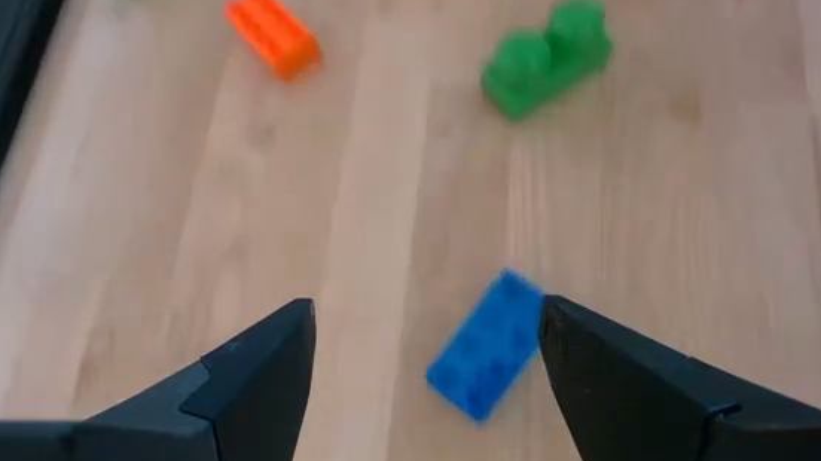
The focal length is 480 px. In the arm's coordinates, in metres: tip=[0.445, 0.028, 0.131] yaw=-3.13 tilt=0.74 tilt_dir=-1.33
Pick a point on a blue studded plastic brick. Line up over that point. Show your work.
Blue studded plastic brick: at (473, 372)
Going straight down, the gripper lands at: (459, 377)
Gap right in the image ≈ 0.006 m
Gap up in the image ≈ 0.002 m
Image right, in the arm's axes = (cos(yaw), sin(yaw)) = (cos(-3.13), sin(-3.13)) = (-1.000, -0.012)
Image up, in the arm's axes = (-sin(yaw), cos(yaw)) = (0.012, -1.000)
Move = gap right · image right + gap up · image up = 0.006 · (-1.000, -0.012) + 0.002 · (0.012, -1.000) = (-0.006, -0.002) m
New position = tip + move = (0.445, 0.028) + (-0.006, -0.002) = (0.439, 0.026) m
Distance to move = √((-0.006)² + (-0.002)²) = 0.006 m
Lined up to begin with (within 0.02 m)? 0.006 < 0.02, so yes
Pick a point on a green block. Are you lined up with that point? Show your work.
Green block: at (543, 60)
Going straight down, the gripper lands at: (459, 377)
Gap right in the image ≈ 0.051 m
Gap up in the image ≈ 0.148 m
Image right, in the arm's axes = (cos(yaw), sin(yaw)) = (cos(-3.13), sin(-3.13)) = (-1.000, -0.012)
Image up, in the arm's axes = (-sin(yaw), cos(yaw)) = (0.012, -1.000)
Move = gap right · image right + gap up · image up = 0.051 · (-1.000, -0.012) + 0.148 · (0.012, -1.000) = (-0.049, -0.149) m
New position = tip + move = (0.445, 0.028) + (-0.049, -0.149) = (0.396, -0.121) m
Distance to move = √((-0.049)² + (-0.149)²) = 0.157 m
Lined up (within 0.02 m)? 0.157 ≥ 0.02, so no
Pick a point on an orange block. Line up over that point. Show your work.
Orange block: at (278, 36)
Going straight down, the gripper lands at: (459, 377)
Gap right in the image ≈ -0.098 m
Gap up in the image ≈ 0.203 m
Image right, in the arm's axes = (cos(yaw), sin(yaw)) = (cos(-3.13), sin(-3.13)) = (-1.000, -0.012)
Image up, in the arm's axes = (-sin(yaw), cos(yaw)) = (0.012, -1.000)
Move = gap right · image right + gap up · image up = -0.098 · (-1.000, -0.012) + 0.203 · (0.012, -1.000) = (0.100, -0.202) m
New position = tip + move = (0.445, 0.028) + (0.100, -0.202) = (0.545, -0.174) m
Distance to move = √(0.100² + (-0.202)²) = 0.225 m
Lined up to begin with (within 0.02 m)? 0.225 ≥ 0.02, so no
